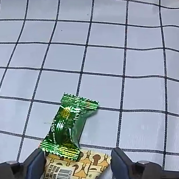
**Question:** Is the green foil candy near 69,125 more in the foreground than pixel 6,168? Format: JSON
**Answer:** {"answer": false}

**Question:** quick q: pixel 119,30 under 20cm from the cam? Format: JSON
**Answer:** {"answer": false}

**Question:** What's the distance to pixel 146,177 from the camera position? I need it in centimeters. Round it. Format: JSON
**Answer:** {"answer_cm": 8}

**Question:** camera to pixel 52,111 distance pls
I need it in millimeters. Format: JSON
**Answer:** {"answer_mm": 193}

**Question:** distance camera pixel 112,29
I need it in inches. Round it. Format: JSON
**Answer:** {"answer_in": 9}

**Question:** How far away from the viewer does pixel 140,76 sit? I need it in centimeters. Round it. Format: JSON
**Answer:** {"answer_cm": 20}

